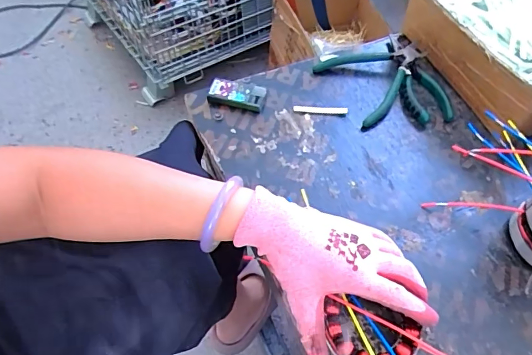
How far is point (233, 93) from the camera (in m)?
0.53
